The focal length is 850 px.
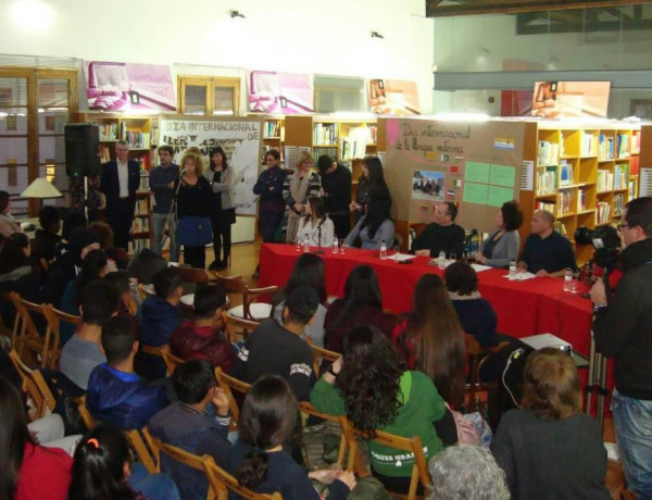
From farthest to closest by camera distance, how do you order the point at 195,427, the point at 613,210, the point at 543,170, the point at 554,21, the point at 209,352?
the point at 554,21, the point at 613,210, the point at 543,170, the point at 209,352, the point at 195,427

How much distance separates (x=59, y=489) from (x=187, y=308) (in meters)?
4.07

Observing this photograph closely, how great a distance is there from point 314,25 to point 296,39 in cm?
52

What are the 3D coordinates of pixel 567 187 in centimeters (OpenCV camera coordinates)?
(310, -80, 1085)

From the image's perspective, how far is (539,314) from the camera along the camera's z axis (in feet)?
21.7

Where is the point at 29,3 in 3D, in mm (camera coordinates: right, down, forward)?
(-3745, -3113, 10711)

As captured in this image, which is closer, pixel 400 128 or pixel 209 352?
pixel 209 352

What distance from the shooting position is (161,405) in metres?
4.08

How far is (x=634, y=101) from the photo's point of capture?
1357 cm

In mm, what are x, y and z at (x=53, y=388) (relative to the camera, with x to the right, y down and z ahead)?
(-1466, 746, 4562)

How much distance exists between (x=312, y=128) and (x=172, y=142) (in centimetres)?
187

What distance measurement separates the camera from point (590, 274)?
693 centimetres

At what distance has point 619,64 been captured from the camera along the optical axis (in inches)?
537

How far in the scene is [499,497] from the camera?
2.70 meters

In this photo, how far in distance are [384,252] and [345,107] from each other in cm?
749

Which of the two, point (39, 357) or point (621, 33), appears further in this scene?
point (621, 33)

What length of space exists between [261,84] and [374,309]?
8.81 m

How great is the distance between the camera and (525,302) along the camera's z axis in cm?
672

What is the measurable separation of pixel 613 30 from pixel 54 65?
871cm

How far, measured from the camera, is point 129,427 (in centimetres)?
400

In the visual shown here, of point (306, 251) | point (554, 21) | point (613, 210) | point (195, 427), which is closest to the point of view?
point (195, 427)

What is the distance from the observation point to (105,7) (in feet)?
37.7

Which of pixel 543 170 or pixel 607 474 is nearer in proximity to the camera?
pixel 607 474
